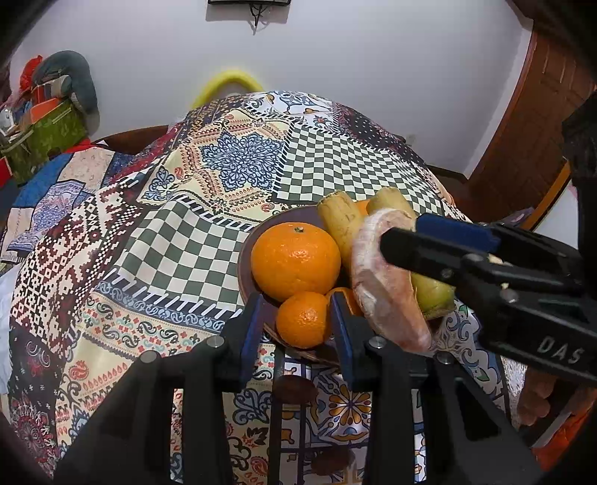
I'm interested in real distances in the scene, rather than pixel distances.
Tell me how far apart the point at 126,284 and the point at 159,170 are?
0.159m

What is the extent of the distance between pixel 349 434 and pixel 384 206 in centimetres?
17.2

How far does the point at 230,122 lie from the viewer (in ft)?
1.070

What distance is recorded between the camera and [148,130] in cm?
56.4

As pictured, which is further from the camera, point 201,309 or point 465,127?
point 465,127

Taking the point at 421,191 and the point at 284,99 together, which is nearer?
the point at 421,191

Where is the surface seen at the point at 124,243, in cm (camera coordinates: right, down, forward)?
(-16.3, 0.3, 16.8)

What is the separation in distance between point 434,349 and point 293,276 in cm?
14.2

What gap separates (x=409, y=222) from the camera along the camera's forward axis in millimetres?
152

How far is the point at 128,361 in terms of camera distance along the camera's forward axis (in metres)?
0.107

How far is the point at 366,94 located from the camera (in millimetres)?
1164

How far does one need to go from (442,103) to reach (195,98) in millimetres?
1646

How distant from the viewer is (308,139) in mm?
368

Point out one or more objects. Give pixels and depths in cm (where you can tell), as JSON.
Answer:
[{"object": "wooden door", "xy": [530, 131]}, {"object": "patchwork cloth", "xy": [208, 239], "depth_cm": 21.0}, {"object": "brown plate", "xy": [247, 257]}, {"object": "small orange", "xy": [303, 318], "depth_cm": 12.4}]

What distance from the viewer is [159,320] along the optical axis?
0.446 feet

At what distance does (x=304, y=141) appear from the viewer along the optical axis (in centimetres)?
36.2

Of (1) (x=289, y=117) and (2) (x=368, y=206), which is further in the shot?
(1) (x=289, y=117)

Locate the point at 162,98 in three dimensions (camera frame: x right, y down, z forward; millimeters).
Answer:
(-773, -800, 937)
